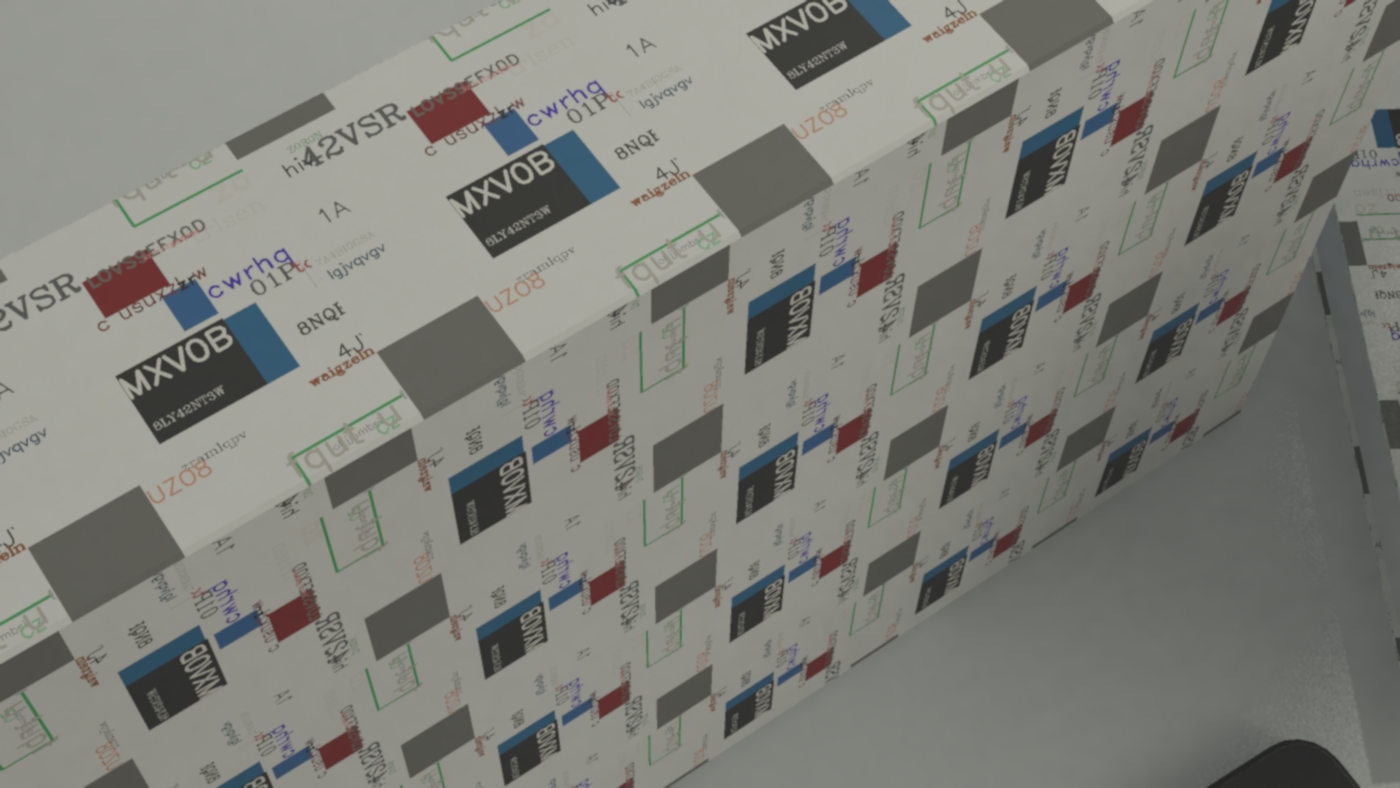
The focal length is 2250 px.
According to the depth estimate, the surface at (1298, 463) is five hundred forty-six millimetres from the camera.
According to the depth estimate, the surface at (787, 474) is four hundred four millimetres from the camera.
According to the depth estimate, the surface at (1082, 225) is three hundred ninety-nine millimetres from the camera.
